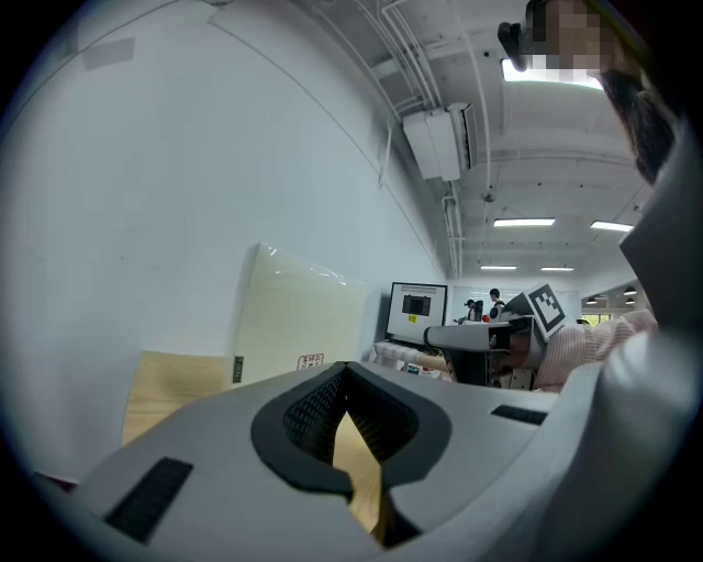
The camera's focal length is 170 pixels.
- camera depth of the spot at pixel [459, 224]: 100.0 inches
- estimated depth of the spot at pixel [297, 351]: 8.8 inches
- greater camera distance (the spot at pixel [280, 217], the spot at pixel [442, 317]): the spot at pixel [442, 317]
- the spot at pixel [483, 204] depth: 109.3 inches
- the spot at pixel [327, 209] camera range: 32.0 inches
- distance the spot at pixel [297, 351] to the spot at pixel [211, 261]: 17.4 inches
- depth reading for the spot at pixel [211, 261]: 16.8 inches
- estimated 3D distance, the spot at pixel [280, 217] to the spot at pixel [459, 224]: 118.7 inches
